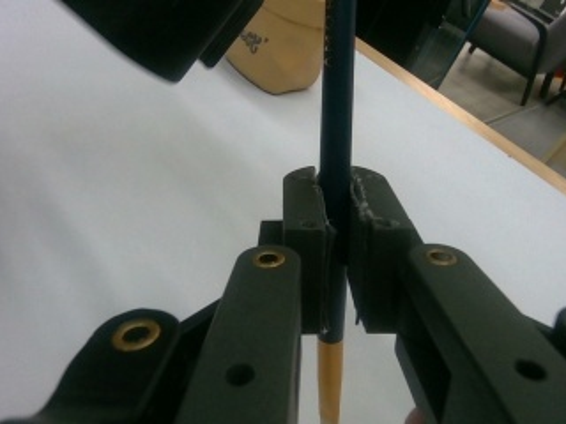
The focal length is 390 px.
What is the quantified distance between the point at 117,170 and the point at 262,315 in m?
0.165

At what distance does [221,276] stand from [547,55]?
11.355 feet

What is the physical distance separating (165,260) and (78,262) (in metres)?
0.033

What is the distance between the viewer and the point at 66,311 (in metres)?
0.142

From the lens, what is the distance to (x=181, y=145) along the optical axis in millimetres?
228

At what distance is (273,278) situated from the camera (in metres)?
0.069

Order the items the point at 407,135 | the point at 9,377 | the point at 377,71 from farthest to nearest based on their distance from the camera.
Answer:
the point at 377,71, the point at 407,135, the point at 9,377

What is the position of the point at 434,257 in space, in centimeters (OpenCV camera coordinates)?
(3.0, 0.9, 7.5)

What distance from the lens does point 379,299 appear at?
3.24 inches

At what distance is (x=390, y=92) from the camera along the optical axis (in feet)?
1.241

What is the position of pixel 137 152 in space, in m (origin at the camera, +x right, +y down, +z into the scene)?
(-0.078, -0.032, 0.212)

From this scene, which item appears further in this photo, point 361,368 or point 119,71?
point 119,71

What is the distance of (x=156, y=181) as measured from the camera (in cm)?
20.1

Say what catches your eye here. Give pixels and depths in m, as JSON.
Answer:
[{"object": "dark blue pencil", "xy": [336, 106], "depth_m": 0.092}]

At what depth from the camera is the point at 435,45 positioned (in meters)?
1.584

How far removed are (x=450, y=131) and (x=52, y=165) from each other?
0.321 meters

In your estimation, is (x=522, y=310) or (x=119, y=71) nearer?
(x=522, y=310)

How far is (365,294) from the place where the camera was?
83mm
